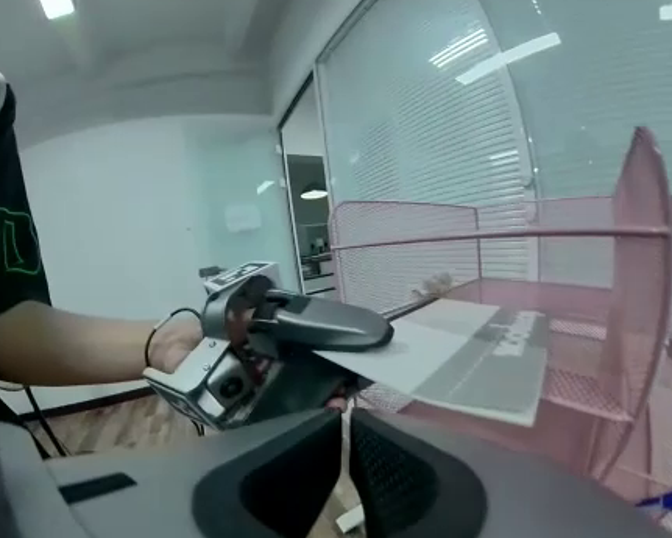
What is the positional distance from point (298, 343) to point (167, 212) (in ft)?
6.922

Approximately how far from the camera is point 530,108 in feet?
1.502

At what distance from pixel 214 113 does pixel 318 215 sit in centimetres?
147.0

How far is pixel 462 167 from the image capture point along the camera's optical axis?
27.08 inches

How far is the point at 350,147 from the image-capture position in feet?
3.855

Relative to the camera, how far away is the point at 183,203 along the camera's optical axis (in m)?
1.742

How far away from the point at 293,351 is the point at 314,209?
2.597m

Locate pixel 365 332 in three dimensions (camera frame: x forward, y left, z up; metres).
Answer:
(0.130, -0.017, -0.036)

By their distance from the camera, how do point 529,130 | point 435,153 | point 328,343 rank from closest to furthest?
point 328,343, point 529,130, point 435,153

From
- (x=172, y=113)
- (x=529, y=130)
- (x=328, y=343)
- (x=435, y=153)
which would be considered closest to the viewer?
(x=328, y=343)

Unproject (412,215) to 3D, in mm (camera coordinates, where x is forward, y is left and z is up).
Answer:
(277, -92, 66)

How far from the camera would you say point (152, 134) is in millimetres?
1612

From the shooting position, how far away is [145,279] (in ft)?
5.337

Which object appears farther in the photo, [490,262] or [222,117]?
[222,117]

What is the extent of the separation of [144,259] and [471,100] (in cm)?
224.6

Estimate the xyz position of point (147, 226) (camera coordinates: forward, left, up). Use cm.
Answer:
(162.7, 151.1, 36.8)

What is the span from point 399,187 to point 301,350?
3.049 ft

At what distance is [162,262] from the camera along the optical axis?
1680 millimetres

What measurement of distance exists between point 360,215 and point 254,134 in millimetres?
2230

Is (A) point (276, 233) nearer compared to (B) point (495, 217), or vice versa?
(B) point (495, 217)

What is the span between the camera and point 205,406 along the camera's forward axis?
0.124 meters

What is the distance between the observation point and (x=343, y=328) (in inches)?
5.26
